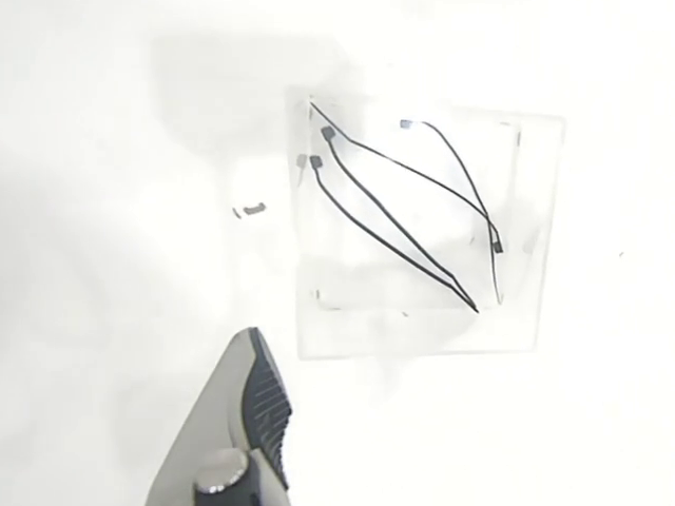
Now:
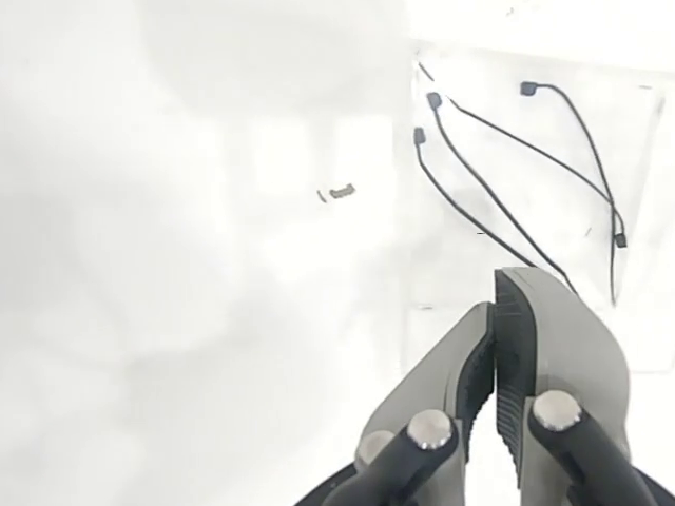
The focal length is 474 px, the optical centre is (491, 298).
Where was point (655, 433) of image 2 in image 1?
[553, 423]
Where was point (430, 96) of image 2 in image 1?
[324, 130]
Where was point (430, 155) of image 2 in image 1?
[328, 178]
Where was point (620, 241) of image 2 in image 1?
[497, 249]
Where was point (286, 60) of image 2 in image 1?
[201, 102]
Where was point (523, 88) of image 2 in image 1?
[402, 123]
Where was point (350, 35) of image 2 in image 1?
[255, 83]
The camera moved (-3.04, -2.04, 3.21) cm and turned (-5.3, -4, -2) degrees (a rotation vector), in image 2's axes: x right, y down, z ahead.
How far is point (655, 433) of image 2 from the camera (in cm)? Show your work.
Match in image 1: (553, 423)
Lens distortion: small
Without the rotation = (553, 423) rotated by (5.3, 4, 2) degrees = (582, 381)
Disparity in x = 582 − 655 = -73 px
Pixels from centre = 582 − 491 = 91 px
Depth = (focal length × move right − pixels from centre × move ahead) ÷ disparity = (474 × (-3.04) − 91 × 3.21) ÷ (-73) = (-1440.96 − 292.11) ÷ (-73) = -1733.07 ÷ (-73) = 23.7 cm
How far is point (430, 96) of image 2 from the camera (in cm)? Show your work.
Match in image 1: (324, 130)
Lens distortion: small
Without the rotation = (324, 130) rotated by (5.3, 4, 2) degrees = (362, 78)
Disparity in x = 362 − 430 = -68 px
Pixels from centre = 362 − 491 = -129 px
Depth = (focal length × move right − pixels from centre × move ahead) ÷ disparity = (474 × (-3.04) − (-129) × 3.21) ÷ (-68) = (-1440.96 − (-414.09)) ÷ (-68) = -1026.87 ÷ (-68) = 15.1 cm
